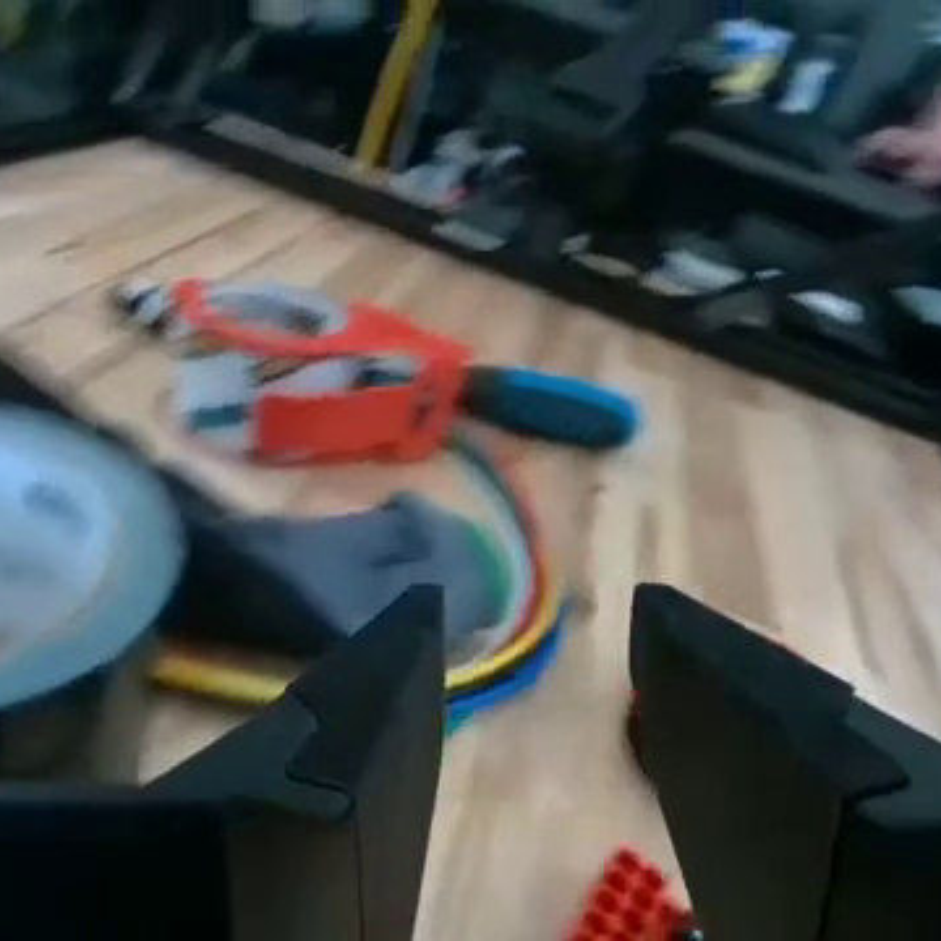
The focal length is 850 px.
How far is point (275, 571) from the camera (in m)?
0.270
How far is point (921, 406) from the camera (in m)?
0.702
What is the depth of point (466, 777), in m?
0.268
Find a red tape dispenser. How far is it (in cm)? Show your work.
Position in the image: (317, 380)
Edges: (180, 369), (462, 379)
Size in pixels = √((462 - 180)² + (379 - 369)²) = 282 px
Real size ≈ 12.8 cm
Distance = focal length · real size / size in pixels = 850 · 12.8 / 282 = 38.6 cm
